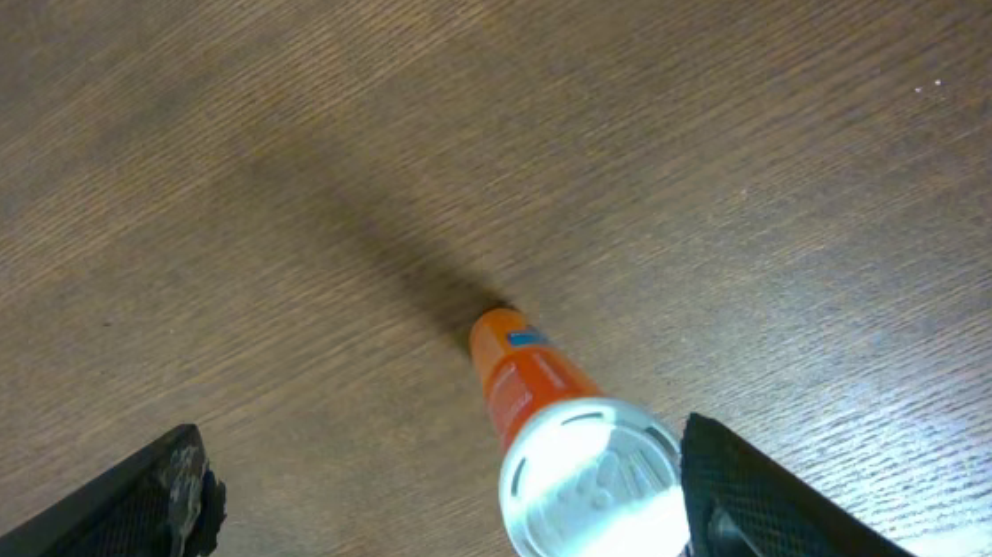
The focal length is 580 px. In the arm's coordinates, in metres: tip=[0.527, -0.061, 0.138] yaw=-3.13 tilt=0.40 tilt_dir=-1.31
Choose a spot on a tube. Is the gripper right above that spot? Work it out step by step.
Tube: at (558, 426)
Going straight down, the gripper lands at: (459, 316)
Offset right in the picture ≈ 0.023 m
Offset up in the picture ≈ 0.004 m
Picture right, in the arm's axes = (cos(yaw), sin(yaw)) = (cos(-3.13), sin(-3.13)) = (-1.000, -0.012)
Picture up, in the arm's axes = (-sin(yaw), cos(yaw)) = (0.012, -1.000)
Move = offset right × picture right + offset up × picture up = 0.023 × (-1.000, -0.012) + 0.004 × (0.012, -1.000) = (-0.023, -0.004) m
New position = tip + move = (0.527, -0.061) + (-0.023, -0.004) = (0.504, -0.065) m
Distance to move = √((-0.023)² + (-0.004)²) = 0.023 m
Lined up (within 0.02 m)? 0.023 ≥ 0.02, so no
